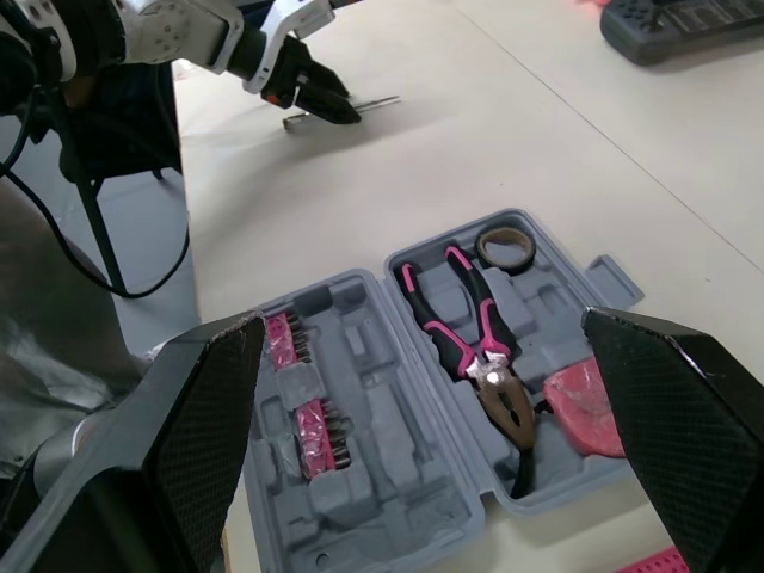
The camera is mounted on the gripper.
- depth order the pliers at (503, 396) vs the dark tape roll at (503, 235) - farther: the dark tape roll
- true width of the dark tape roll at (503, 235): 4.4 cm
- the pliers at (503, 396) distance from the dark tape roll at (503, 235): 13.6 cm
